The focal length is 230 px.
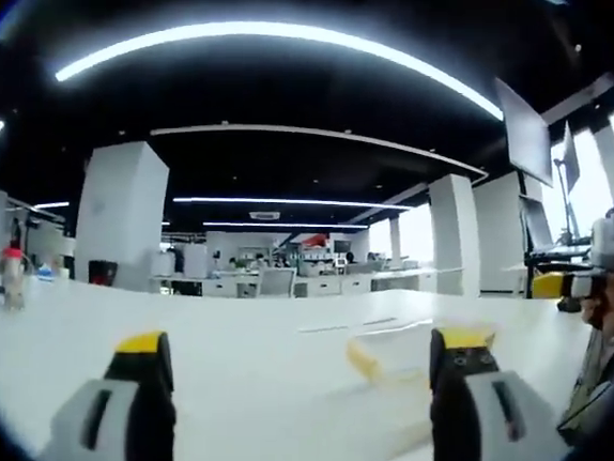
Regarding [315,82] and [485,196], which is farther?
[485,196]

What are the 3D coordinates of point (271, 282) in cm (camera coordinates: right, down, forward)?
(-36.6, 53.8, 225.3)

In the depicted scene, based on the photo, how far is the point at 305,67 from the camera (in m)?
1.845

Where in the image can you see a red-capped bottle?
(13,277)

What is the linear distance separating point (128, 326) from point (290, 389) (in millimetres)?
471

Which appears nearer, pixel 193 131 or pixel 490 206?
pixel 193 131

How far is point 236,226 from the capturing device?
17.423 ft

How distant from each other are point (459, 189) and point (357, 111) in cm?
294.4

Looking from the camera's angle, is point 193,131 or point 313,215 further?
point 313,215

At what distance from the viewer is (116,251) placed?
200.8 cm

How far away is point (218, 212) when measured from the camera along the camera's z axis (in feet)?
17.114

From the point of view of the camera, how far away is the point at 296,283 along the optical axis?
103.16 inches

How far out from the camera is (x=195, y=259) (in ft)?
7.689

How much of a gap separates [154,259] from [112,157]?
1.670 metres

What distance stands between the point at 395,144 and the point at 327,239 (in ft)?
9.855

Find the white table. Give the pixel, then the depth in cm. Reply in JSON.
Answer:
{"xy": [262, 370], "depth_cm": 31.2}

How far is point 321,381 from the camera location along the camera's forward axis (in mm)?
277

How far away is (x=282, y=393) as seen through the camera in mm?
243

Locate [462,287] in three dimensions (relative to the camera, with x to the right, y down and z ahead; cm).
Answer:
(289.4, 104.3, 335.7)
